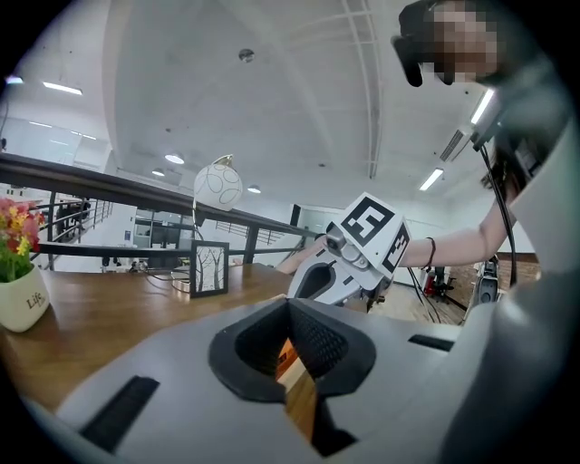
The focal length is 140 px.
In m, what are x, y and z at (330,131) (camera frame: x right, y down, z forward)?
(0.987, -2.349, 2.727)

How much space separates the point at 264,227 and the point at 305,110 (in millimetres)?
2875

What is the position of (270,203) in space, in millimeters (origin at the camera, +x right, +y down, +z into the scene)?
(-808, -1289, 6134)

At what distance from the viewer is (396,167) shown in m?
3.138

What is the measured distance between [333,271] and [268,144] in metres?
4.369

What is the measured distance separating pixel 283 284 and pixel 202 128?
15.032 ft

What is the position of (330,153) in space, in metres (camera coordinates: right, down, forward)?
(1.195, -2.223, 3.498)

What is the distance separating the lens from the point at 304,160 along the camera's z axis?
411.7 cm

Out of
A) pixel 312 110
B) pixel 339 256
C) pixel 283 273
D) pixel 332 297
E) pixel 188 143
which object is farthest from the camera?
pixel 188 143

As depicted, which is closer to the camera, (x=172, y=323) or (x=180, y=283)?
(x=172, y=323)

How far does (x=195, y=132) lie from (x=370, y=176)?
18.603 feet

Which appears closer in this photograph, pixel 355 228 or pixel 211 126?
pixel 355 228

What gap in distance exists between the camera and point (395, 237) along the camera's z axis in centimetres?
12.0

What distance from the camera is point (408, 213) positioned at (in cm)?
371.2

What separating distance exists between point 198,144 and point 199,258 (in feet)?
17.058

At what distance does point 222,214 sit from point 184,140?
16.244ft

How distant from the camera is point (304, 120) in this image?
254.9cm

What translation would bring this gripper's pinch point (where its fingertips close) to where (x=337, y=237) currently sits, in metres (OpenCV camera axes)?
(0.055, -0.045, 0.060)

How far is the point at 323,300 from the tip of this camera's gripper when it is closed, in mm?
66

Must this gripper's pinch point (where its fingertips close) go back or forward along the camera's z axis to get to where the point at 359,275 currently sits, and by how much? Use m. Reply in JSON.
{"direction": "forward", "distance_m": 0.041}

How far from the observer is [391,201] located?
12.994 feet

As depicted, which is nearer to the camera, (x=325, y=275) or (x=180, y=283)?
(x=325, y=275)

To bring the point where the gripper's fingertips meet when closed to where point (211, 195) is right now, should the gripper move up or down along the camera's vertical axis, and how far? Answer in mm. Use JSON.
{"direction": "up", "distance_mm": 140}

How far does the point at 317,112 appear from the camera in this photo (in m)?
2.281

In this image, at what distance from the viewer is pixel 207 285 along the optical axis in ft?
1.078

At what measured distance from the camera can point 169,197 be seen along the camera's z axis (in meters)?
0.390

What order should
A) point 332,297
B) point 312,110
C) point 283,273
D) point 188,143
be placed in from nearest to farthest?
point 332,297 → point 283,273 → point 312,110 → point 188,143
